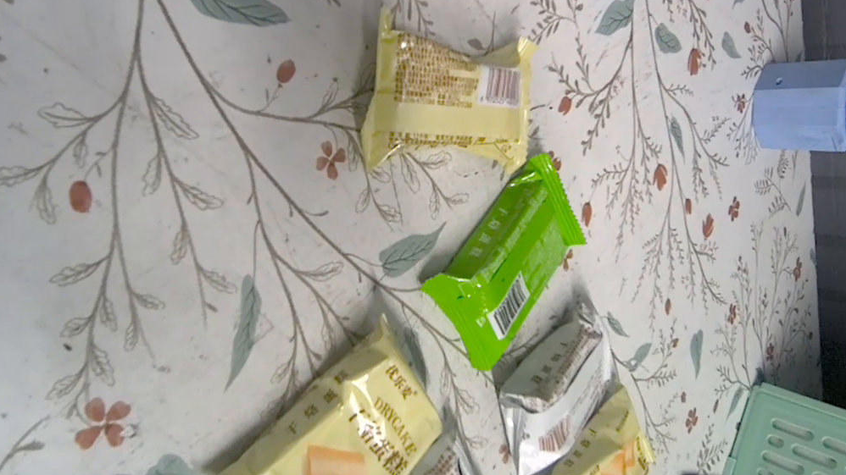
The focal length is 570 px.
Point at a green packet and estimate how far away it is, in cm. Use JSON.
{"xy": [491, 285], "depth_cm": 23.6}
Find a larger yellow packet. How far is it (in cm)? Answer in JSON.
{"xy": [332, 458], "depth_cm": 19.5}
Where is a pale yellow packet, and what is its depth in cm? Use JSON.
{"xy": [451, 98], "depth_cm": 20.9}
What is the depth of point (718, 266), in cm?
40.4
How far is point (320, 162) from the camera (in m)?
0.203
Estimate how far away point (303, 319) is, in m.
0.204
